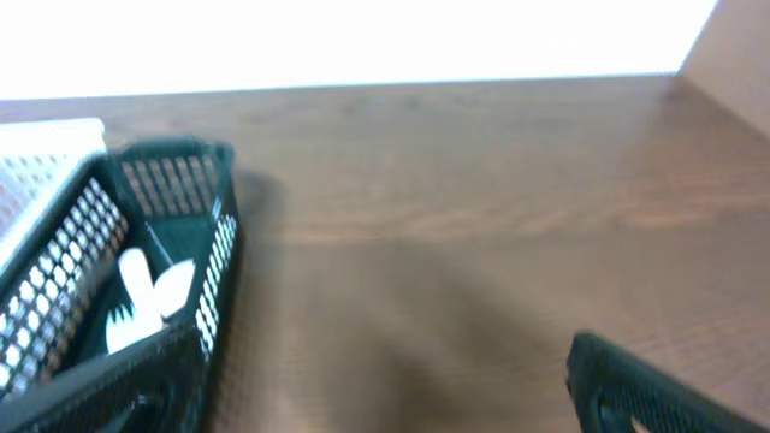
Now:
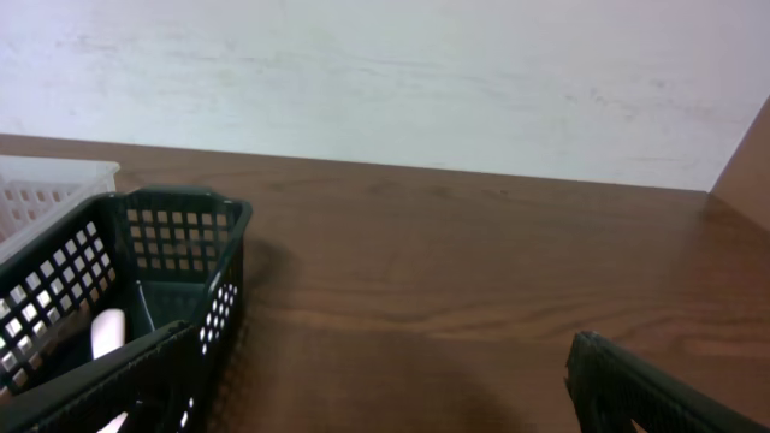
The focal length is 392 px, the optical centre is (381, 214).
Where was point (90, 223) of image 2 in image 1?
[92, 178]
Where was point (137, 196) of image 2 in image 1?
[127, 152]
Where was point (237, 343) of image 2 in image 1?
[243, 263]
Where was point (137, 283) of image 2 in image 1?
[146, 223]
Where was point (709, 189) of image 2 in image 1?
[676, 72]
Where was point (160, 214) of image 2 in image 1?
[151, 162]
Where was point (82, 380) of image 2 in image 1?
on the gripper
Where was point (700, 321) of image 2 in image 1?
[643, 198]
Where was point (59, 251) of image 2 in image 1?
[74, 208]
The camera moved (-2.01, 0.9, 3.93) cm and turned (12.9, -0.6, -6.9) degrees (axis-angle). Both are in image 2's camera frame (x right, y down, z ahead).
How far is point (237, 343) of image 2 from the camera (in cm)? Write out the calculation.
Match in image 1: (243, 263)
Lens distortion: small
Without the rotation = (243, 263) rotated by (-12.9, 0.6, 6.9) degrees = (230, 338)
Parallax in x = 230 - 237 = -7 px, too small to triangulate
Estimated depth ≈ 30.0 cm
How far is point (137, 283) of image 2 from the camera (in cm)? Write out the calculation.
Match in image 1: (146, 223)
Lens distortion: small
Without the rotation = (146, 223) rotated by (-12.9, 0.6, 6.9) degrees = (142, 284)
Parallax in x = 142 - 137 = 5 px, too small to triangulate
Estimated depth ≈ 33.8 cm
